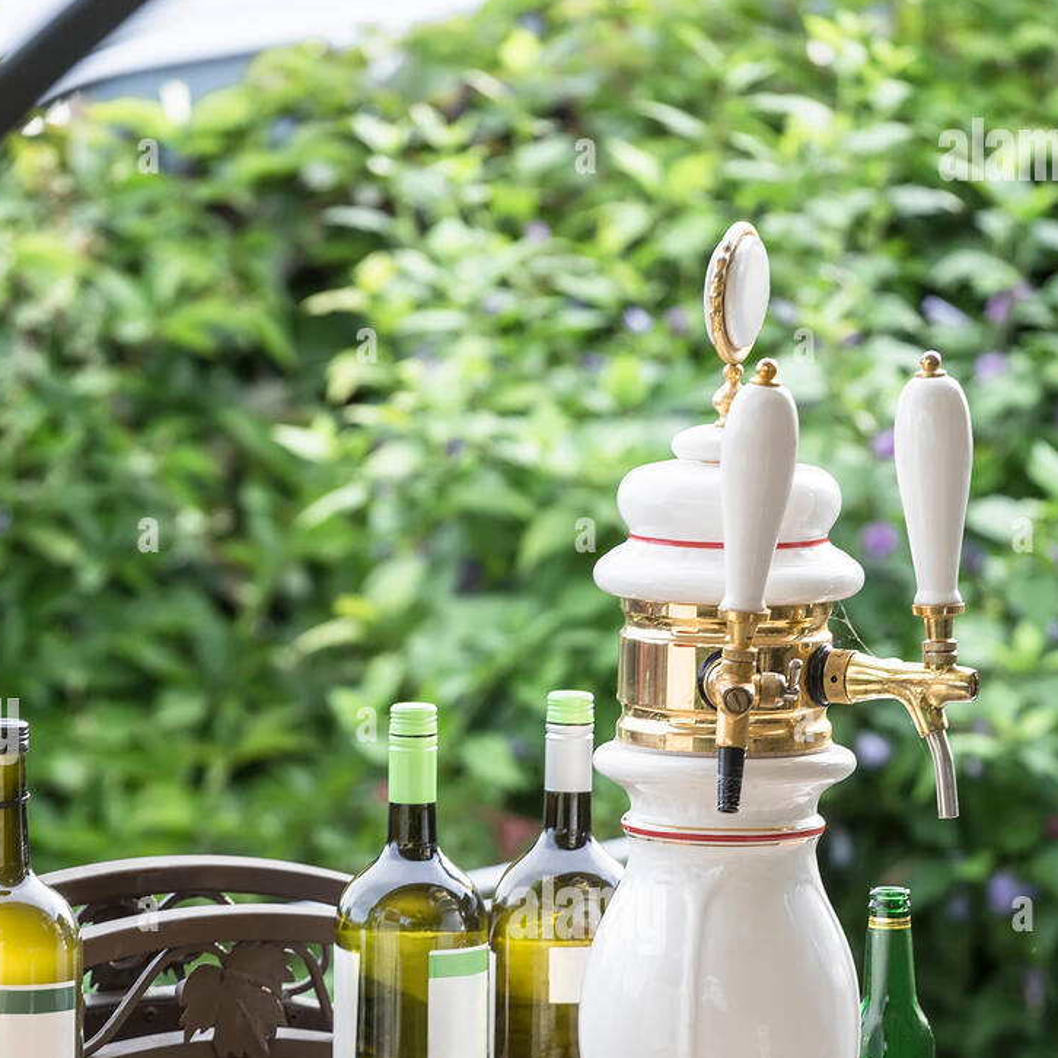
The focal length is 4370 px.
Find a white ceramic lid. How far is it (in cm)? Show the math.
Position in the image: (698, 532)
Endpoints: (624, 520), (853, 557)
Span in pixels = √((853 − 624)² + (557 − 520)²) = 232 px
True span ≈ 14.7 cm
Depth = focal length × true span ÷ span in pixels = 4370 × 14.7 ÷ 232 = 276.9 cm
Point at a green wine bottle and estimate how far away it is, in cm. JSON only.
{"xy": [411, 1023], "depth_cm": 282.4}
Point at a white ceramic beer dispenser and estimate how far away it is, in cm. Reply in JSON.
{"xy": [739, 864], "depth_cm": 279.0}
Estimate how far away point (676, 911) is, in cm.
278.7
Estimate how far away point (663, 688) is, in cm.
278.0
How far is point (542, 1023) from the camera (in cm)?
291.9
